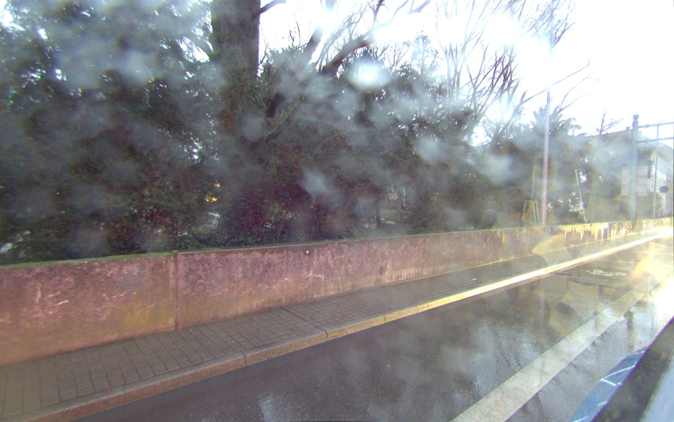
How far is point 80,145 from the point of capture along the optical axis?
16.0ft

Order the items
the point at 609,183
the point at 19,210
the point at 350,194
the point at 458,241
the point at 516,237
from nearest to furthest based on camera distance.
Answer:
the point at 19,210 < the point at 350,194 < the point at 458,241 < the point at 516,237 < the point at 609,183

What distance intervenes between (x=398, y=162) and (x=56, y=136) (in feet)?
22.5

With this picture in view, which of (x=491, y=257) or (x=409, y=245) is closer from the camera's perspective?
(x=409, y=245)

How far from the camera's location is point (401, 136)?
9.39 metres

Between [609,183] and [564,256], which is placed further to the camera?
[609,183]

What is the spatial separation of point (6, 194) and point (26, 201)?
461mm

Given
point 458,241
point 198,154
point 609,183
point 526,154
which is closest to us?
point 198,154

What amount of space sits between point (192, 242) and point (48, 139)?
2.83 metres

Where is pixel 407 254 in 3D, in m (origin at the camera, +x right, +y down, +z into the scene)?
(1.40, 0.84, 6.48)

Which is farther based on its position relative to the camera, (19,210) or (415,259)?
(415,259)

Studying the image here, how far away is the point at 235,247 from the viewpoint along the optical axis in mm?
6234

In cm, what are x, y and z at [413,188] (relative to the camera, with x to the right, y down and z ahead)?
(213, -46, 914)

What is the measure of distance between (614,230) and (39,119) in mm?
21517

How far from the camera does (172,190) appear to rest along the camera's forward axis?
21.5 feet

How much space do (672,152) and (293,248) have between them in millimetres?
102418

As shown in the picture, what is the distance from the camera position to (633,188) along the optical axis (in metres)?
23.6

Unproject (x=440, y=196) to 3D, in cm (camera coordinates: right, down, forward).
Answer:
(295, -27, 953)

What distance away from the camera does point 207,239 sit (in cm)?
743

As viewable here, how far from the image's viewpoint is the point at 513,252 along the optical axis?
9505 mm

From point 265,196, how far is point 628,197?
3277 cm

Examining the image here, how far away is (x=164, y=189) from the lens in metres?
6.48

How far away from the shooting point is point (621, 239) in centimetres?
1580
